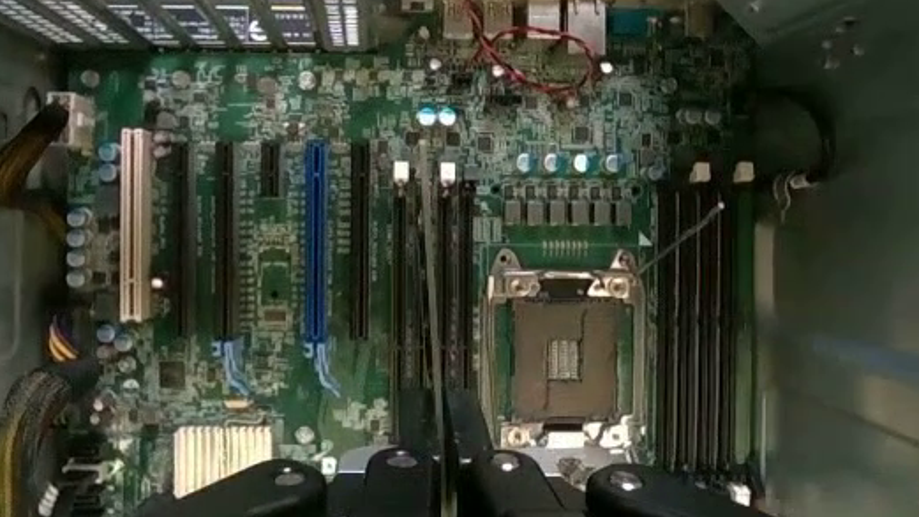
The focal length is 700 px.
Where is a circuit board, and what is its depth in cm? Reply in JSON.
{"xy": [300, 170], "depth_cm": 32.6}
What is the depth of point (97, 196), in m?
0.321
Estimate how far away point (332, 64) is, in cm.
32.7
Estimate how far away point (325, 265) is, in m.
0.323
